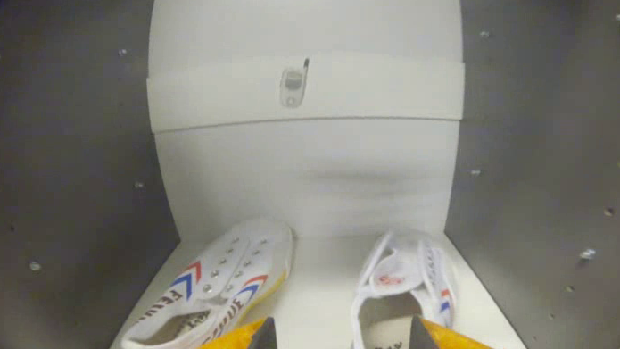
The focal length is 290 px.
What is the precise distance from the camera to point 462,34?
0.828 feet

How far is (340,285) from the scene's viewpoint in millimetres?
236

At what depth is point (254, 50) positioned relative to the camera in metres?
0.269

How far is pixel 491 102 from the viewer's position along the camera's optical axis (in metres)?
0.218

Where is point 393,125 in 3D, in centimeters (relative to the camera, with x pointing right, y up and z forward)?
(8.4, 6.0, 28.9)

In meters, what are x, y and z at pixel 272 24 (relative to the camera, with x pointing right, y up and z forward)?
(-0.044, 0.175, 0.259)

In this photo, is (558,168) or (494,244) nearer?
(558,168)

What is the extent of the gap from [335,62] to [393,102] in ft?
0.243

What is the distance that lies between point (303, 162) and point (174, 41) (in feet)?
0.708

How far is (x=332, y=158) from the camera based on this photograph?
304 mm

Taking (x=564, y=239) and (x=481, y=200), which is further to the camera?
(x=481, y=200)

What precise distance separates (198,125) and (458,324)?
1.056 ft

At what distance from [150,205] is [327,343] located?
239 mm

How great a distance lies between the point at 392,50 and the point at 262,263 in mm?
262

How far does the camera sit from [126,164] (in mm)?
246

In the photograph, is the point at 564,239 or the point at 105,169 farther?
the point at 105,169

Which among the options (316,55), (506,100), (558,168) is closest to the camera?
(558,168)

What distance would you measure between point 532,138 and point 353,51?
18.8 cm

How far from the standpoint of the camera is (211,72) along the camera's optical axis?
27.6 centimetres

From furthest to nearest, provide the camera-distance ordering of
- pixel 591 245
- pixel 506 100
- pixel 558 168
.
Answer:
pixel 506 100 > pixel 558 168 > pixel 591 245

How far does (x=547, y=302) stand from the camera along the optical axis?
12.9cm

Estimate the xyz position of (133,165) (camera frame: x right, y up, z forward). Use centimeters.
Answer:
(-18.0, 1.6, 25.8)

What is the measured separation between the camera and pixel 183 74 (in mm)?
276
